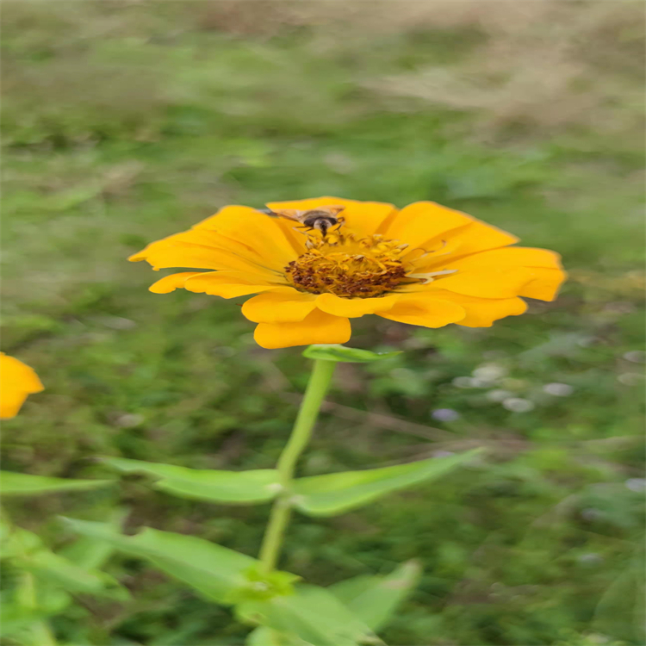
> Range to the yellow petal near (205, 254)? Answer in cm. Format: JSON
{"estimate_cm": 14.7}
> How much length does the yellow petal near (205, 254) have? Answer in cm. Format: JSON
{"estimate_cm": 2.4}
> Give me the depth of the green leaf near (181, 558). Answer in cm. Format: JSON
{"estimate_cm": 15.6}
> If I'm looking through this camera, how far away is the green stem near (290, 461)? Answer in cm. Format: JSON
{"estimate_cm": 15.6}
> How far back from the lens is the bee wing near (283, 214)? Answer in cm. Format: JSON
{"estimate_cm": 15.6}
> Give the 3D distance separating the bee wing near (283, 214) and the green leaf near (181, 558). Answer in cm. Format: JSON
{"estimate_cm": 6.0}
